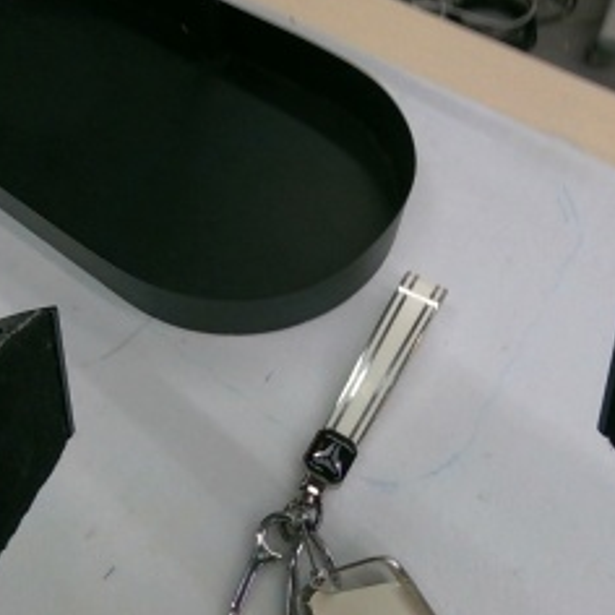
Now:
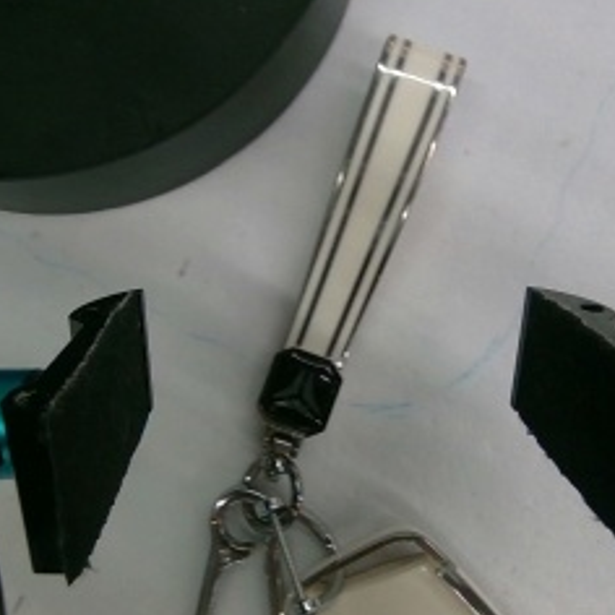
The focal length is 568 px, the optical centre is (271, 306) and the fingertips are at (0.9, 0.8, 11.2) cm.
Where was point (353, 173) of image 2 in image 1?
[376, 339]
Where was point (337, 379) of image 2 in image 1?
[354, 453]
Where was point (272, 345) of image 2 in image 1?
[316, 427]
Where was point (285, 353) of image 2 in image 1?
[324, 432]
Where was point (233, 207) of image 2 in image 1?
[305, 348]
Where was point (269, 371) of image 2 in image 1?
[312, 442]
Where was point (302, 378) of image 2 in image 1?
[333, 447]
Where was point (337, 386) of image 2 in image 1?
[353, 457]
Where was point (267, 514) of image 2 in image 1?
[295, 529]
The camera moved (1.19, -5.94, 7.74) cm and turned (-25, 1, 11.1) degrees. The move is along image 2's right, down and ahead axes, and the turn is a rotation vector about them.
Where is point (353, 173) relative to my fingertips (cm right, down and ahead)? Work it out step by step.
Same point in image 1: (376, 339)
Lens distortion: small
With the camera's turn undone = (376, 339) rotated by (25, -1, -11.1) degrees = (353, 60)
Parallax in y = 60 - 173 = -113 px
Pixels from centre = 60 - 306 = -246 px
Depth = (focal length · move down - pixels from centre · move ahead) / parallax = (568 · (-5.94) - (-246) · 7.74) / (-113) = (-3373.92 - (-1904.04)) / (-113) = -1469.88 / (-113) = 13.0 cm
Right of the camera = (x - centre x) · depth / focal length = (353 - 271) · 13.0 / 568 = 1.9 cm
Down from the camera = (y - centre y) · depth / focal length = (173 - 306) · 13.0 / 568 = -3.0 cm
From the fingertips = (right, down, depth) - fingertips = (1.9, -3.0, 13.0) - (0.9, 0.8, 11.2) = (1.0, -3.8, 1.8) cm
Would the fingertips close on that exact spot? no
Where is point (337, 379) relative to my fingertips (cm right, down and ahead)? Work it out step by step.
Same point in image 1: (354, 453)
Lens distortion: small
With the camera's turn undone = (354, 453) rotated by (25, -1, -11.1) degrees = (345, 185)
Parallax in y = 185 - 379 = -194 px
Pixels from centre = 185 - 306 = -121 px
Depth = (focal length · move down - pixels from centre · move ahead) / parallax = (568 · (-5.94) - (-121) · 7.74) / (-194) = (-3373.92 - (-936.54)) / (-194) = -2437.38 / (-194) = 12.6 cm
Right of the camera = (x - centre x) · depth / focal length = (337 - 271) · 12.6 / 568 = 1.5 cm
Down from the camera = (y - centre y) · depth / focal length = (379 - 306) · 12.6 / 568 = 1.6 cm
From the fingertips = (right, down, depth) - fingertips = (1.5, 1.6, 12.6) - (0.9, 0.8, 11.2) = (0.6, 0.8, 1.4) cm
Would the fingertips close on that exact spot? maybe
